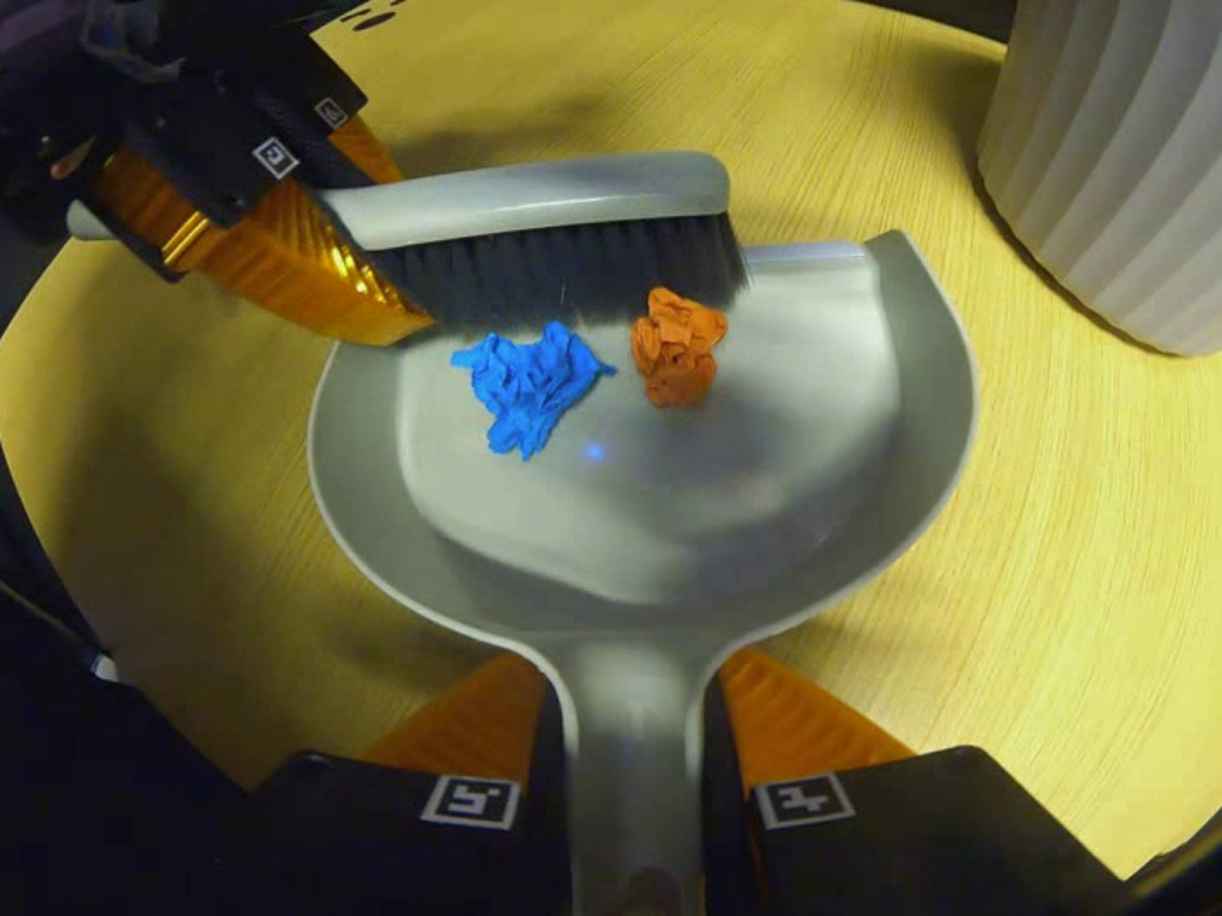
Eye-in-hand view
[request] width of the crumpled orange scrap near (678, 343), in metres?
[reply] Somewhere near 0.028 m.
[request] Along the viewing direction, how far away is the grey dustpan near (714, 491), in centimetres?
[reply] It's roughly 15.9 cm from the lens.
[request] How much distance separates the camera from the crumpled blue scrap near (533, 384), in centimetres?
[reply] Roughly 17.4 cm.
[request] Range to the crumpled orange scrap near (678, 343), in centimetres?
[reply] 16.7 cm, roughly.
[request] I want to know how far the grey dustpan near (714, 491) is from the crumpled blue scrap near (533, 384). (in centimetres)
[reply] It comes to 6.8 cm.
